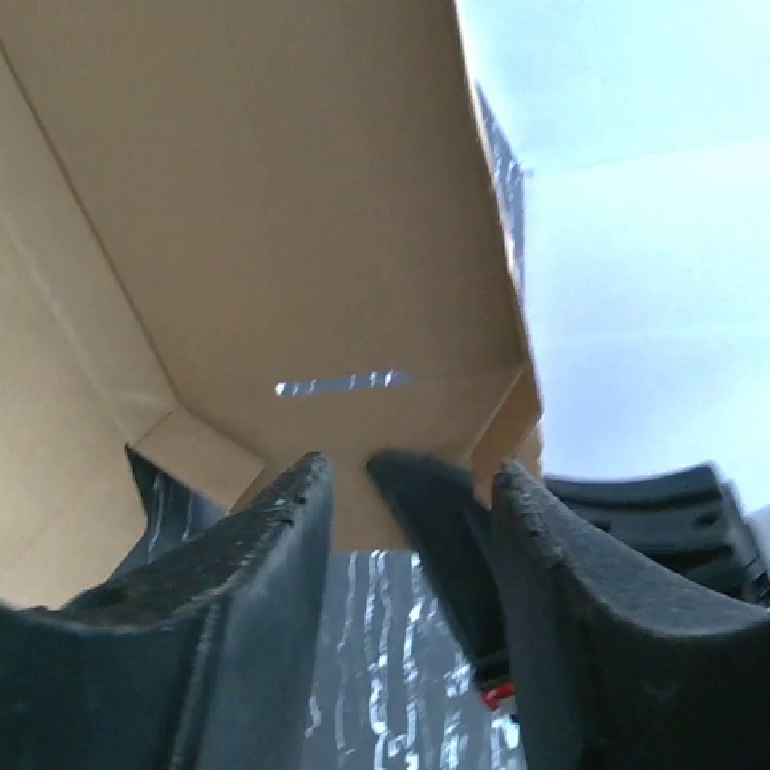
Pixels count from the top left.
Distance from the jaw tips to the cardboard at x=127, y=228 along the approach axis? Give it in cm.
About 9.9 centimetres.
